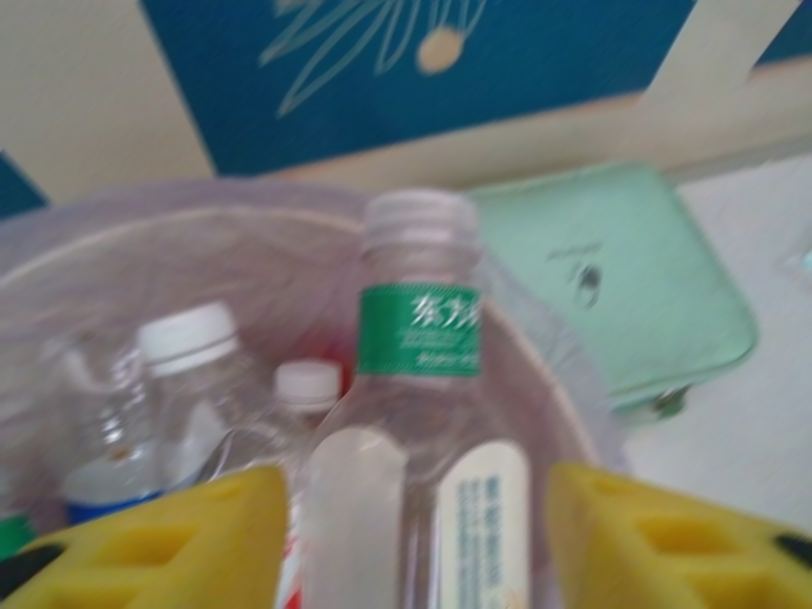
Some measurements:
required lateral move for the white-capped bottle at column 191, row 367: left
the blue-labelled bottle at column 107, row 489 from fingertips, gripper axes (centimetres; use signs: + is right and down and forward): -12.0, +7.8, +7.4
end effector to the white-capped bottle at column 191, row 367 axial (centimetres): 9.0
